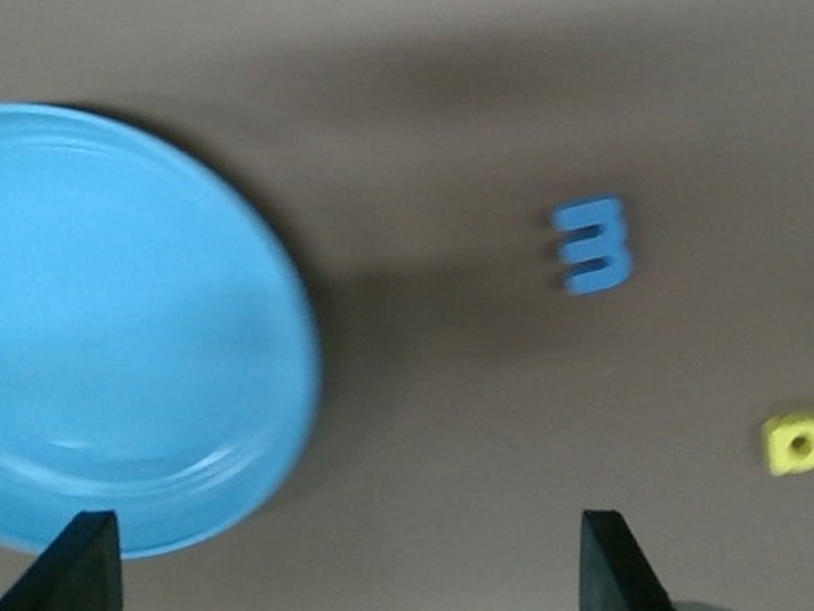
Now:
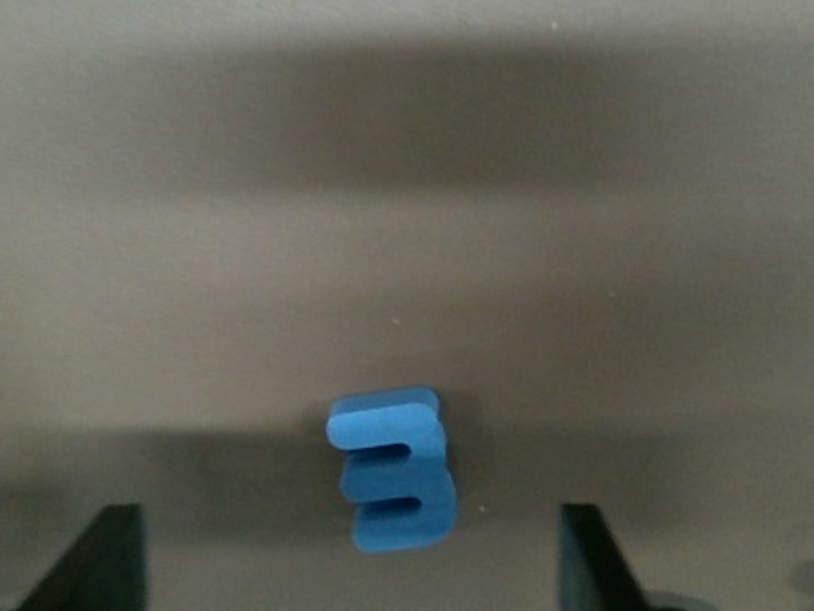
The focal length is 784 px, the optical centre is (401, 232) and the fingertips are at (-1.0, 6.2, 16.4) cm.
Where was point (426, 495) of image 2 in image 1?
[612, 256]
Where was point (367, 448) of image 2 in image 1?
[576, 229]
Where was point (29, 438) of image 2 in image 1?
[375, 262]
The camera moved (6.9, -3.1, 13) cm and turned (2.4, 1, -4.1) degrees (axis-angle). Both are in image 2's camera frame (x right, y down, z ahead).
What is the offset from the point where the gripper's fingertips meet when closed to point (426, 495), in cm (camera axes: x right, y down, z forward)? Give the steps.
In image 1: (612, 256)
Lens distortion: small
Without the rotation = (612, 256) rotated by (-2.4, -1, 4.1) degrees = (595, 303)
Disparity in y = 303 - 495 = -192 px
Pixels from centre = 303 - 232 = 71 px
Depth = (focal length × move down - pixels from centre × move ahead) / disparity = (784 × (-3.1) - 71 × 13) / (-192) = (-2430.4 - 923) / (-192) = -3353.4 / (-192) = 17.5 cm
Right of the camera = (x - centre x) × depth / focal length = (426 - 401) × 17.5 / 784 = 0.6 cm
Down from the camera = (y - centre y) × depth / focal length = (495 - 232) × 17.5 / 784 = 5.9 cm
From the fingertips = (right, down, depth) - fingertips = (0.6, 5.9, 17.5) - (-1.0, 6.2, 16.4) = (1.6, -0.3, 1.1) cm
Between the fingers? maybe
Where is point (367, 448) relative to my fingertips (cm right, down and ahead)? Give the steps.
In image 1: (576, 229)
Lens distortion: small
Without the rotation = (576, 229) rotated by (-2.4, -1, 4.1) degrees = (560, 274)
Disparity in x = 560 - 367 = 193 px
Pixels from centre = 560 - 401 = 159 px
Depth = (focal length × move right - pixels from centre × move ahead) / disparity = (784 × 6.9 - 159 × 13) / 193 = (5409.6 - 2067) / 193 = 3342.6 / 193 = 17.3 cm
Right of the camera = (x - centre x) × depth / focal length = (367 - 401) × 17.3 / 784 = -0.8 cm
Down from the camera = (y - centre y) × depth / focal length = (448 - 232) × 17.3 / 784 = 4.8 cm
From the fingertips = (right, down, depth) - fingertips = (-0.8, 4.8, 17.3) - (-1.0, 6.2, 16.4) = (0.2, -1.4, 0.9) cm
Between the fingers? maybe
